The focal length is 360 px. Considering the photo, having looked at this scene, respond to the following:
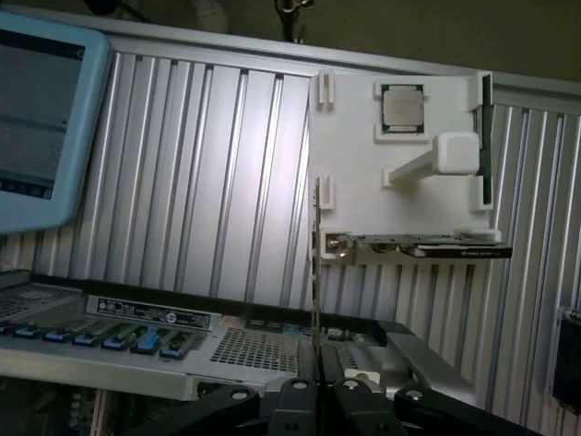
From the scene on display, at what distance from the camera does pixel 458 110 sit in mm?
398

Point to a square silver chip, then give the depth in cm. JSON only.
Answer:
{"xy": [402, 105], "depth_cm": 38.5}

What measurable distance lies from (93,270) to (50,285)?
50 mm

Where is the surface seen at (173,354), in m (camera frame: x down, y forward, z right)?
(0.094, 0.249, -0.081)

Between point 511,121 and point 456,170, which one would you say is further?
point 511,121

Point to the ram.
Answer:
[315, 273]

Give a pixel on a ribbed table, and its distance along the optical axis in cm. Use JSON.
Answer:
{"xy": [208, 181], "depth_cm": 40.0}

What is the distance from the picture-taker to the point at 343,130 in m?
0.395

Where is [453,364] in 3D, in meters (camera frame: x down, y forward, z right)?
(0.162, 0.397, 0.180)

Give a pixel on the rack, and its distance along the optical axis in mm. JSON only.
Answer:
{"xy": [364, 170], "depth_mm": 393}

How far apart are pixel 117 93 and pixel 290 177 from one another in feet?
0.706

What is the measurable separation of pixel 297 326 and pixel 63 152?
0.977ft

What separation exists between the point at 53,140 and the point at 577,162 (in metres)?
0.570

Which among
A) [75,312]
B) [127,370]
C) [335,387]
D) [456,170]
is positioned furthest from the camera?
[75,312]

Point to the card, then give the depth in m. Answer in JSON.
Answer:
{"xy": [431, 246], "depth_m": 0.320}

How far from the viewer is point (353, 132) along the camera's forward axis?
39.5 centimetres

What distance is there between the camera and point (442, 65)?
40.9cm

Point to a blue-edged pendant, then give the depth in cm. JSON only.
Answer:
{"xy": [32, 114], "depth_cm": 37.4}

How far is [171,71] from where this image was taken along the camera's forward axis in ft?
1.339

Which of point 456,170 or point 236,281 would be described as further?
point 236,281

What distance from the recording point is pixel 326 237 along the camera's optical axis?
0.358 meters

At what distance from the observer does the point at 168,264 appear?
0.393 metres

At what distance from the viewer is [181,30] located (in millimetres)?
407
